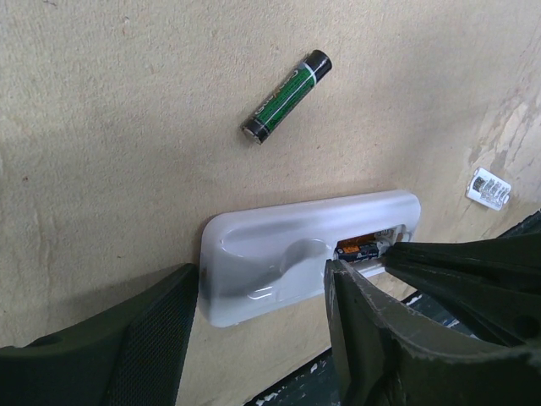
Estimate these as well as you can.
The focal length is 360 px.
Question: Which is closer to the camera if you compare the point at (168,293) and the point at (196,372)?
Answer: the point at (168,293)

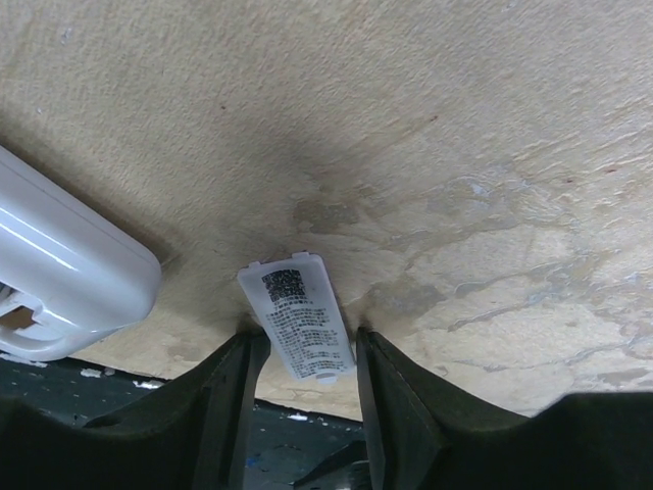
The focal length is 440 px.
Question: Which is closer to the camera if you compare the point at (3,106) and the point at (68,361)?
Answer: the point at (3,106)

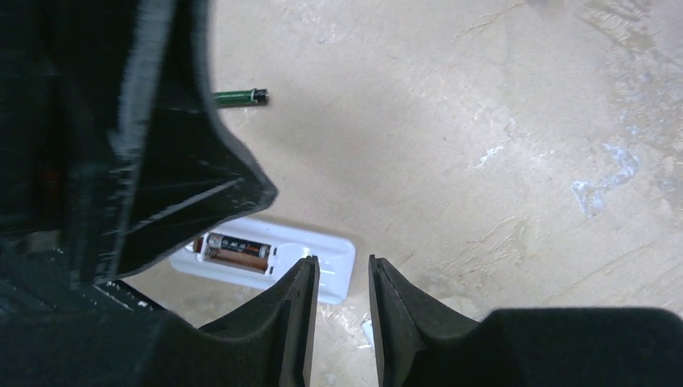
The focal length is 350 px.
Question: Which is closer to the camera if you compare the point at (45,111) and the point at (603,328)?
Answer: the point at (603,328)

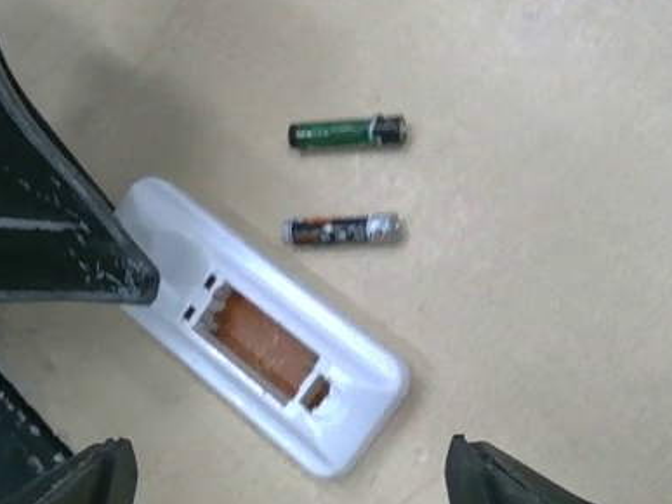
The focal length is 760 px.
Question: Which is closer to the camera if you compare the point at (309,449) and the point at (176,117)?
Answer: the point at (309,449)

